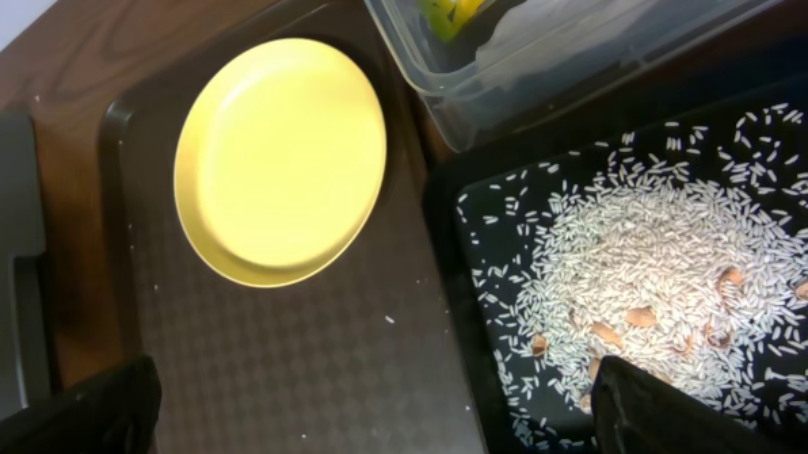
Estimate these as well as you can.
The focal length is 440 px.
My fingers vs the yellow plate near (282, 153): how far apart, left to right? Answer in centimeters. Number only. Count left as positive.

+7

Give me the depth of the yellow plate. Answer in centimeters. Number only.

34

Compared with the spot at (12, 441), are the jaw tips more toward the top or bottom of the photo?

top

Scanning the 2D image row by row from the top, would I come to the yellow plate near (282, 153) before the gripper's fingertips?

yes

